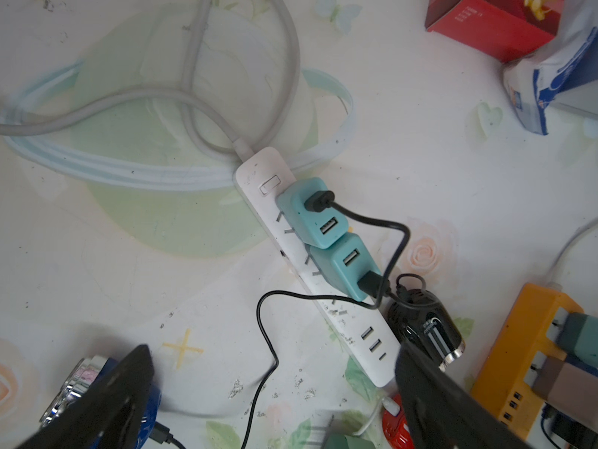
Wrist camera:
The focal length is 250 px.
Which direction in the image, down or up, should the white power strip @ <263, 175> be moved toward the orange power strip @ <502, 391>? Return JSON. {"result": "down"}
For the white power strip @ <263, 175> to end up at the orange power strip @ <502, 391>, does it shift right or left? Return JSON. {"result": "right"}
